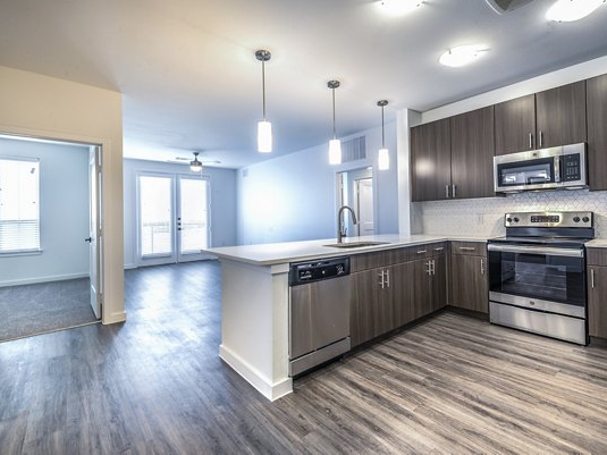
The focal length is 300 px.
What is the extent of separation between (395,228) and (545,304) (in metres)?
2.15

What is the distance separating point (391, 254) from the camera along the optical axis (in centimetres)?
283

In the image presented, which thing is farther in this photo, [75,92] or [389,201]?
[389,201]

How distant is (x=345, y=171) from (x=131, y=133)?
3.75m

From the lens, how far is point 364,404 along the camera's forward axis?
1864mm

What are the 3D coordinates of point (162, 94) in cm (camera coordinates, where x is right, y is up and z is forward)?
(-162, 152, 347)

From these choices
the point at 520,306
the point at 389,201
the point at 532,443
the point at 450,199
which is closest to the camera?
the point at 532,443

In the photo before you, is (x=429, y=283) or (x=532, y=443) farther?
(x=429, y=283)

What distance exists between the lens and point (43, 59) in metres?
2.68

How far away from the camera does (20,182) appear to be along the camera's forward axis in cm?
534

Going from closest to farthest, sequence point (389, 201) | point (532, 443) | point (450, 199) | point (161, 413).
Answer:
point (532, 443) < point (161, 413) < point (450, 199) < point (389, 201)

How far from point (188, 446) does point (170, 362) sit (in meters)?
1.04

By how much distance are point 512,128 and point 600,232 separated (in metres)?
1.31

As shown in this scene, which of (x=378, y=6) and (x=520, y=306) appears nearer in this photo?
(x=378, y=6)

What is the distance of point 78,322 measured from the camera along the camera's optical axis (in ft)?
11.2

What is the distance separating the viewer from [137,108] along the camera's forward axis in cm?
391

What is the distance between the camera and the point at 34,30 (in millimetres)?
2267

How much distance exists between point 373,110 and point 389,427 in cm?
370

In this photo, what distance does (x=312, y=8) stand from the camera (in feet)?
6.72

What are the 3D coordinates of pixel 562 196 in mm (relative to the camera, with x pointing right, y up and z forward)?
(2691, 317, 3149)

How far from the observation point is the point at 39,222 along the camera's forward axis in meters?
5.54

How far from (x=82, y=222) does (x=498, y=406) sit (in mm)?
7042

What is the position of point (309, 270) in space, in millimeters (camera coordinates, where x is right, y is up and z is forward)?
(41, -306, 2137)
